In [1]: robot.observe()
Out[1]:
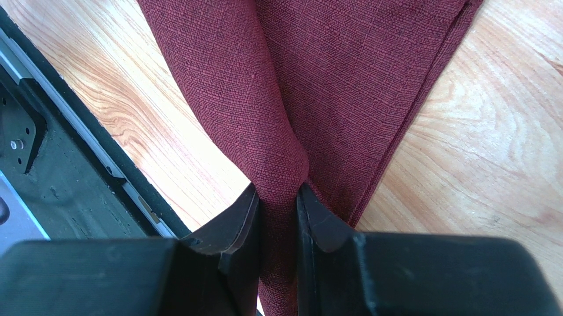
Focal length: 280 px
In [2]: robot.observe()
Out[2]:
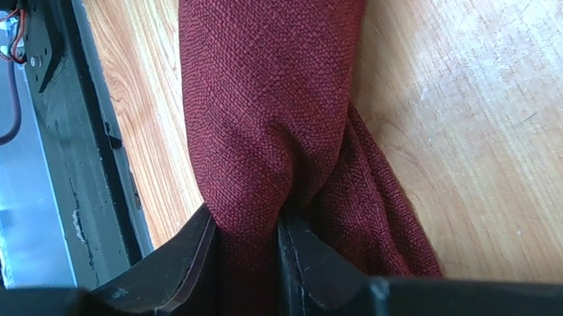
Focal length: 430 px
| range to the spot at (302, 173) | 124 millimeters |
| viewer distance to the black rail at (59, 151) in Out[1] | 256 millimeters |
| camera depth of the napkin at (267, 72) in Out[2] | 112 millimeters |
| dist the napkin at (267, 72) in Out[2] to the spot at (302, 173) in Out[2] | 31 millimeters |
